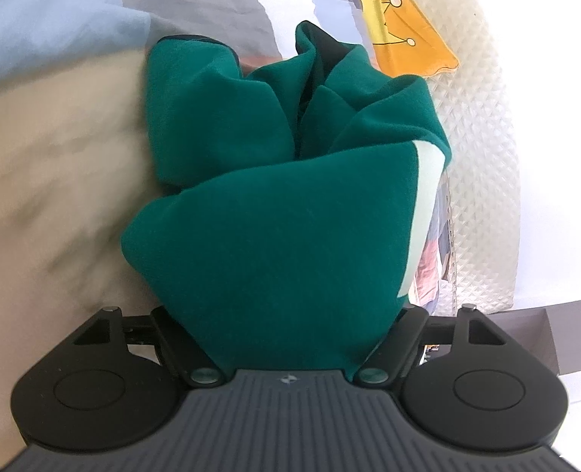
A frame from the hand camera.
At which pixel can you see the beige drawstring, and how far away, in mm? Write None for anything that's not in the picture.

None

